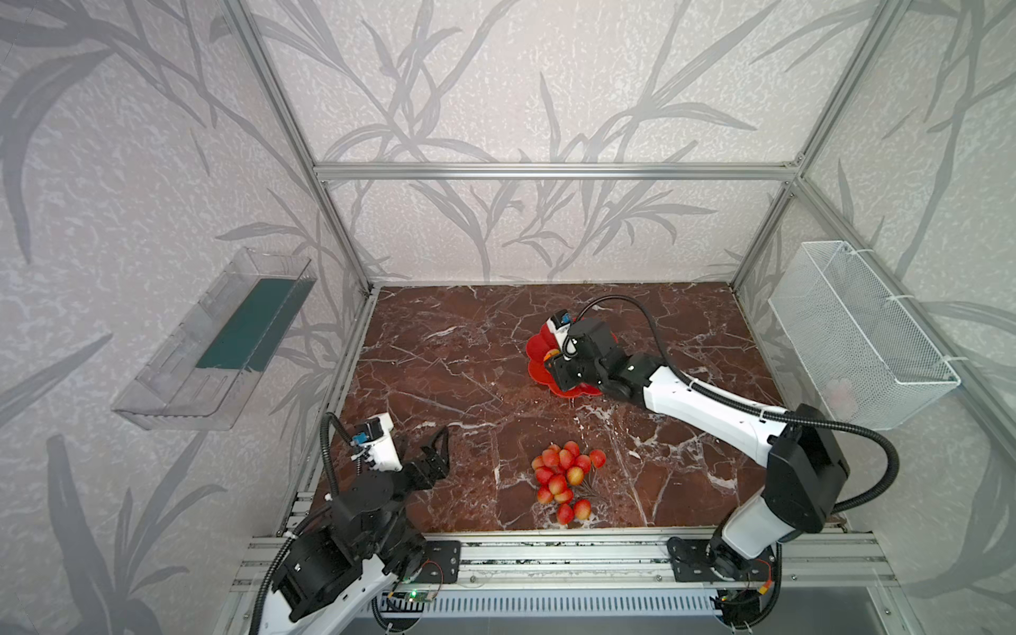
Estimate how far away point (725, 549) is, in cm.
66.0
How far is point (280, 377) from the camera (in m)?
0.877
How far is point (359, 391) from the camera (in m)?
0.999
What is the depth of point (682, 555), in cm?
75.8
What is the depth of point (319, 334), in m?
1.033
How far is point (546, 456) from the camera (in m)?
0.820
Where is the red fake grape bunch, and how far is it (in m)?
(559, 469), 0.831 m
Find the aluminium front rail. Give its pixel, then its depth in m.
(486, 560), 0.766 m
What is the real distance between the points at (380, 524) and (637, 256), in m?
0.987
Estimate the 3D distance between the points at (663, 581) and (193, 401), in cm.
87.2
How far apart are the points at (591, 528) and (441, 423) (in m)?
0.413
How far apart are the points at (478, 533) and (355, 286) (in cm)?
82.8
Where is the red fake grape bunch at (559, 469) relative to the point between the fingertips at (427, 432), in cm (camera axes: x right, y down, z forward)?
24.9, 11.3, 11.6
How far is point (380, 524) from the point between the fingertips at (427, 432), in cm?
20.1
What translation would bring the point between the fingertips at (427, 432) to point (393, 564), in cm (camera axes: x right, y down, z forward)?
-3.2, 19.1, -8.3
